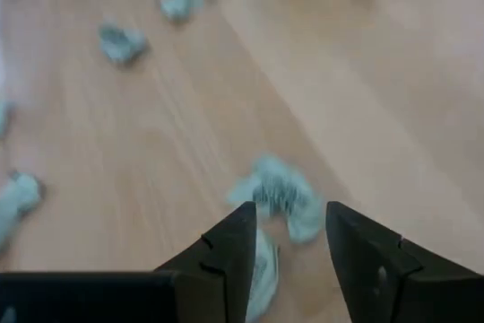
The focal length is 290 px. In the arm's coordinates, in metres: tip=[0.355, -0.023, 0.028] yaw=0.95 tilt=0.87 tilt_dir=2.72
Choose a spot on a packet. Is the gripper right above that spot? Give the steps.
Packet: pixel (274, 194)
Spot straight below the gripper: (301, 237)
Offset right in the picture ≈ -0.013 m
Offset up in the picture ≈ 0.023 m
Picture right, in the arm's axes = (cos(yaw), sin(yaw)) = (cos(0.95), sin(0.95)) = (0.582, 0.813)
Picture up, in the arm's axes = (-sin(yaw), cos(yaw)) = (-0.813, 0.582)
Move = offset right × picture right + offset up × picture up = -0.013 × (0.582, 0.813) + 0.023 × (-0.813, 0.582) = (-0.026, 0.003) m
New position = tip + move = (0.355, -0.023) + (-0.026, 0.003) = (0.329, -0.020) m
Distance to move = √((-0.026)² + 0.003²) = 0.026 m
Lined up (within 0.02 m)? 0.026 ≥ 0.02, so no
